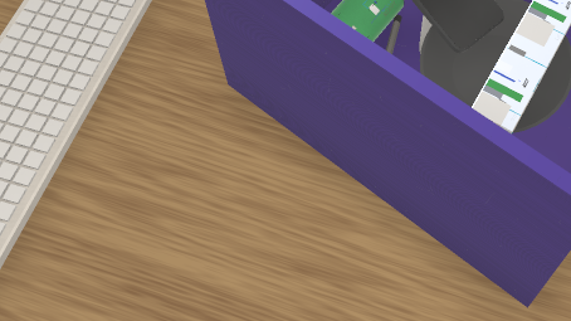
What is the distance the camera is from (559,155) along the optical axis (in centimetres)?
71.8

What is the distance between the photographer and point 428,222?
2.213 feet

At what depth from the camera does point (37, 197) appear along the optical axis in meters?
0.740

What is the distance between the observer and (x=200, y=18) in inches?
32.89

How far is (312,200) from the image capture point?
0.722 metres

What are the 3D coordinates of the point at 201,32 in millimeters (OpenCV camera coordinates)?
(-92, -143, 826)

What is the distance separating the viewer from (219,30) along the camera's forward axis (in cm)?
69.7

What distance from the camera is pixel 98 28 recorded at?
818 millimetres

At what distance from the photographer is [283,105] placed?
0.719 meters

